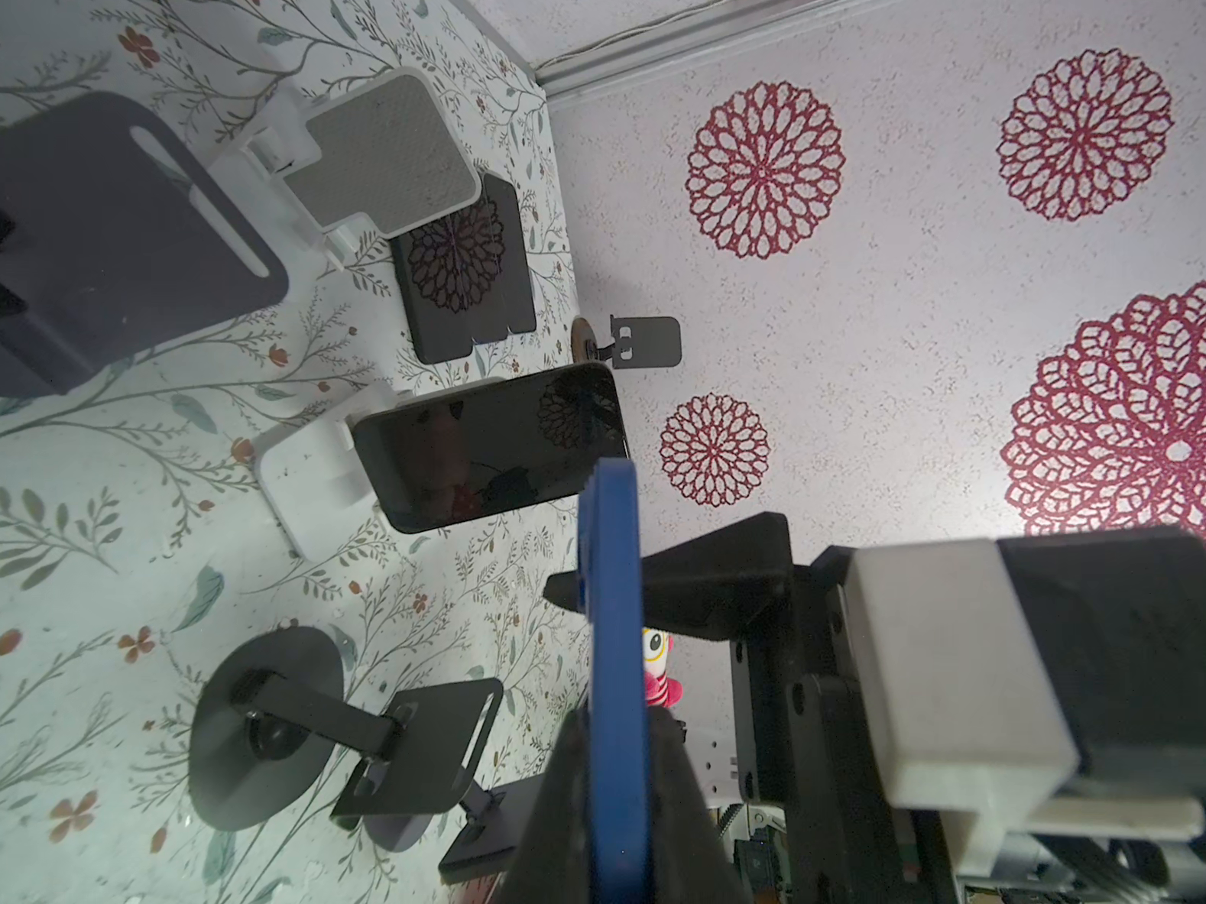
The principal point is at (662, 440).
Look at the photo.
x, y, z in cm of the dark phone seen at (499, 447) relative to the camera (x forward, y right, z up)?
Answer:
(28.9, -6.9, -0.3)
